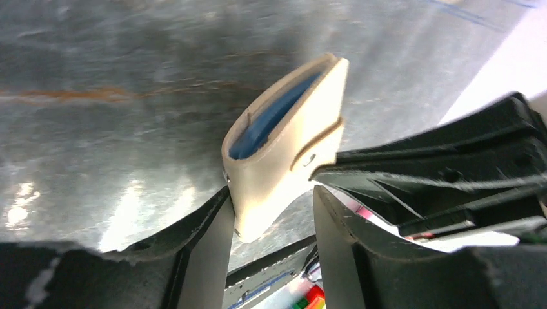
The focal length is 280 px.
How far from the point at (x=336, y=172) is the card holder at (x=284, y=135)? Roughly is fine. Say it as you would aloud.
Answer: Three inches
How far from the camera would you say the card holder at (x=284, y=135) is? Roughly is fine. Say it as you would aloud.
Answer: Five inches
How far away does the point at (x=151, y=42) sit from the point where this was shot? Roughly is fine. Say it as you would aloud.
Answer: Four inches
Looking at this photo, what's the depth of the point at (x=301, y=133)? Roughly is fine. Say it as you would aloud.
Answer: Five inches
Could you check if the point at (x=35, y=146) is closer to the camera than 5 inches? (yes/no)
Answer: Yes
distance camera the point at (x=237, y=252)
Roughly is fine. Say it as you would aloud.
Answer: Eleven inches
